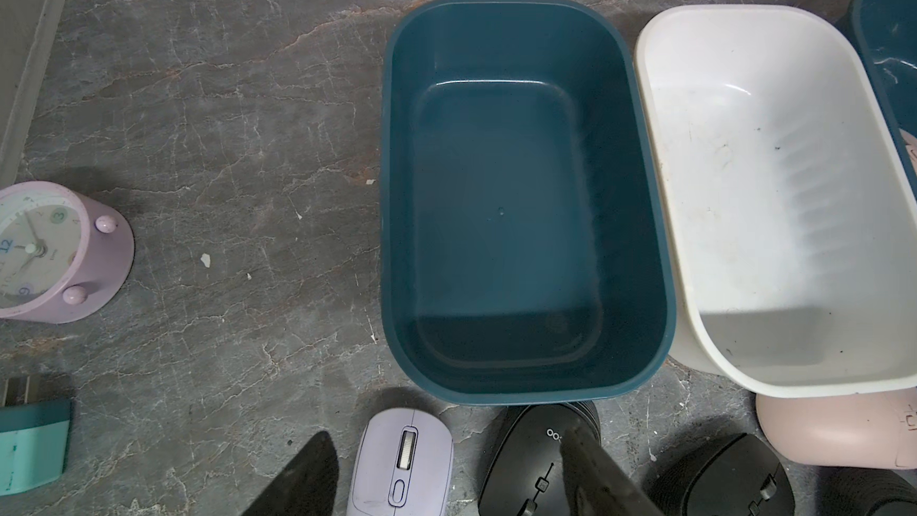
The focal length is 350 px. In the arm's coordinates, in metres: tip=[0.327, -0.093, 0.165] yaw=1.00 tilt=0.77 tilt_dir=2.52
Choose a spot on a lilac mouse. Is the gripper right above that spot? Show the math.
Lilac mouse: at (400, 501)
Where the gripper would land: (441, 406)
Error right in the picture ~ -0.022 m
Error up in the picture ~ -0.043 m
Picture right, in the arm's axes = (cos(yaw), sin(yaw)) = (cos(1.00), sin(1.00)) = (0.540, 0.841)
Picture up, in the arm's axes = (-sin(yaw), cos(yaw)) = (-0.841, 0.540)
Move = error right * picture right + error up * picture up = -0.022 * (0.540, 0.841) + (-0.043) * (-0.841, 0.540) = (0.024, -0.042) m
Goal = tip + move = (0.327, -0.093) + (0.024, -0.042) = (0.351, -0.135) m
Distance to move = sqrt(0.024**2 + (-0.042)**2) = 0.048 m
Lined up (within 0.02 m)? 0.048 >= 0.02, so no
